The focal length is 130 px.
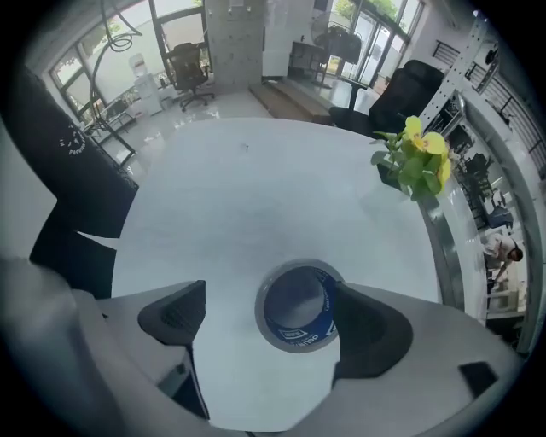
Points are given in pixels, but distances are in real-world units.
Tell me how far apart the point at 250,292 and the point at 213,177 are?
0.188 meters

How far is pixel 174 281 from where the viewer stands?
144 millimetres

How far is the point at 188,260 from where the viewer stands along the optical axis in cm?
15.7

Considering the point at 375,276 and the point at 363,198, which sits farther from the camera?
the point at 363,198

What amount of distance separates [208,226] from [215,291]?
0.089m

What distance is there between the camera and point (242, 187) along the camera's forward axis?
0.662 ft

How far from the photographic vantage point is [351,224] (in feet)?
0.617

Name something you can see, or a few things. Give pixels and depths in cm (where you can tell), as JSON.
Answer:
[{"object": "white table", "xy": [256, 196], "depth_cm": 19.7}, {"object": "yellow flowers", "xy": [415, 158]}]

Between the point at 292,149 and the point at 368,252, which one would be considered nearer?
the point at 368,252

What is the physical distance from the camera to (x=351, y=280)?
0.512 ft

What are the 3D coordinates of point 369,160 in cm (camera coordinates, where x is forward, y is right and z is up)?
(25.3, 23.5, 14.6)

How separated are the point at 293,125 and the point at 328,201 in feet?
0.721

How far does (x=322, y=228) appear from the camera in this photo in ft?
0.601

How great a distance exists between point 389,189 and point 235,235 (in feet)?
1.061

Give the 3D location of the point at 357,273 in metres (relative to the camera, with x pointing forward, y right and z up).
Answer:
(0.160, 0.122, -0.077)

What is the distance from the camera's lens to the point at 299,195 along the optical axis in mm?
202

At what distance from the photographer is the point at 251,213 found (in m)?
0.186

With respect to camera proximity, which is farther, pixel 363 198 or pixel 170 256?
pixel 363 198
